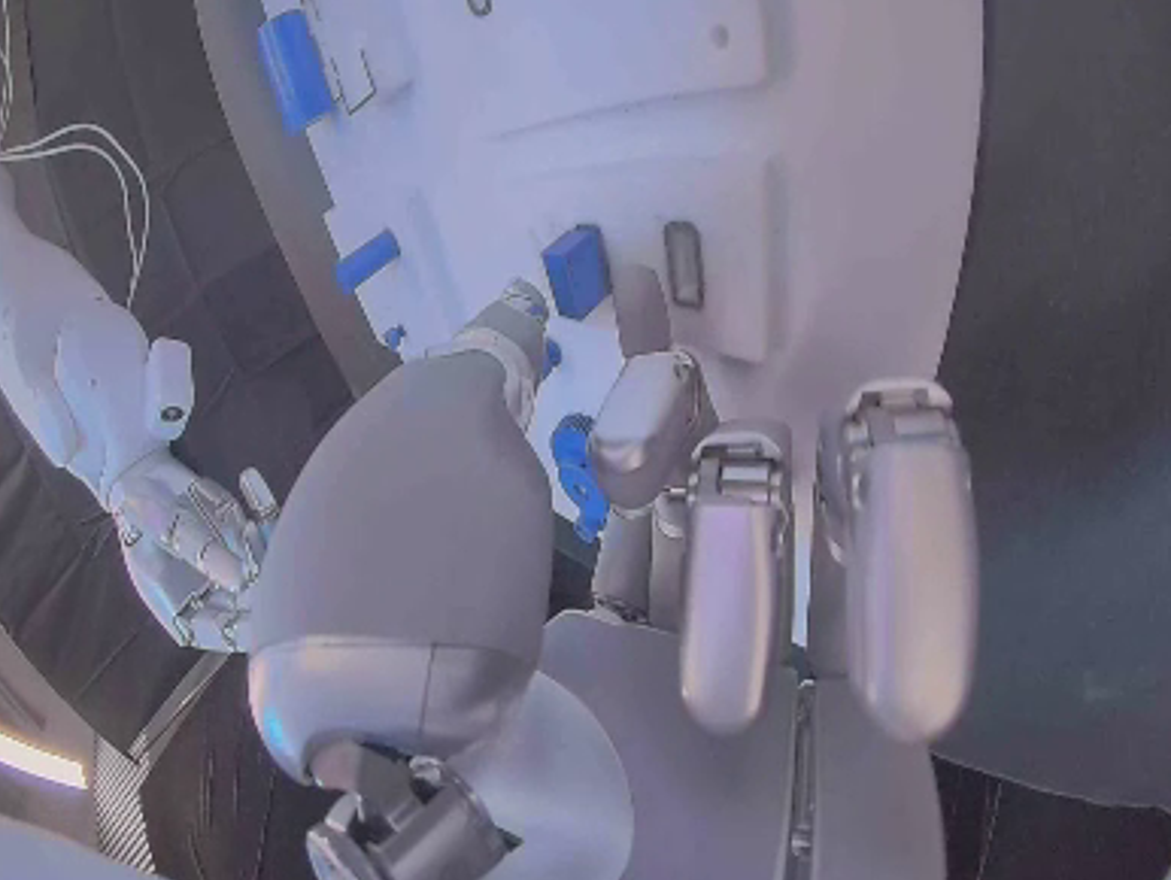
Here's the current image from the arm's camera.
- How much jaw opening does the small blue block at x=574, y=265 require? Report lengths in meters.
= 0.019
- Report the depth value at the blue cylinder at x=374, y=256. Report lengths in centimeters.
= 21.7
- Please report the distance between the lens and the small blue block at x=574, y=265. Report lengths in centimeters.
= 13.1
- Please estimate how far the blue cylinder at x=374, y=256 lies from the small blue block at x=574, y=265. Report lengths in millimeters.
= 147
